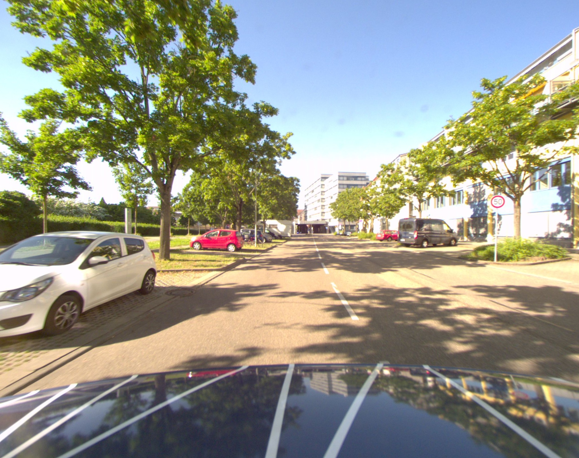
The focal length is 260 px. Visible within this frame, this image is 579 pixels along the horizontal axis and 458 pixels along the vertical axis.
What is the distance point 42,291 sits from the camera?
12.0 feet

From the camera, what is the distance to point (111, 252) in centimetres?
531

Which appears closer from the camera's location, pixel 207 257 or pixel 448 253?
pixel 207 257

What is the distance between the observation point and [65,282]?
401 cm

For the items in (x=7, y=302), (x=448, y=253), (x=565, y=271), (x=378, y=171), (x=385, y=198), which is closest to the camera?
(x=7, y=302)

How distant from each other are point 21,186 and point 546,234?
3263 centimetres

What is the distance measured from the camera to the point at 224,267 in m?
10.7

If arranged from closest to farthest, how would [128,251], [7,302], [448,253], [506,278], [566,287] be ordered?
1. [7,302]
2. [128,251]
3. [566,287]
4. [506,278]
5. [448,253]

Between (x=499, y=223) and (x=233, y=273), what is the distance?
25600mm

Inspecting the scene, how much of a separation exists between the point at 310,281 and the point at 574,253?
1629 cm

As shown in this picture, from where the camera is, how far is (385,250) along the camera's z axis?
793 inches

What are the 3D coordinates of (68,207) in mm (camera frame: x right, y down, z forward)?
(-40931, -3955, 49052)

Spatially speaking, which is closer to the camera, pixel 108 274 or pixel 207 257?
pixel 108 274

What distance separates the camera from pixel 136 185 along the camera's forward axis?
74.9 feet

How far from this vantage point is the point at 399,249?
20.9 m

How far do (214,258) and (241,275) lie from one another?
4141 millimetres

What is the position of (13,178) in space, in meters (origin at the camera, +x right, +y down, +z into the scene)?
(-13.25, -2.42, 12.76)

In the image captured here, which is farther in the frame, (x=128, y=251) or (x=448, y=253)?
(x=448, y=253)

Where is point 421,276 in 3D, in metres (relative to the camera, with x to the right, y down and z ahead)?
(4.76, 1.71, 9.31)

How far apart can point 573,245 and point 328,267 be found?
58.2ft

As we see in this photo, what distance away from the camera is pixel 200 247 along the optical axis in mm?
17322

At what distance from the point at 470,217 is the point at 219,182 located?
2661cm

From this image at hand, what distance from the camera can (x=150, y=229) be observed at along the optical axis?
118 ft
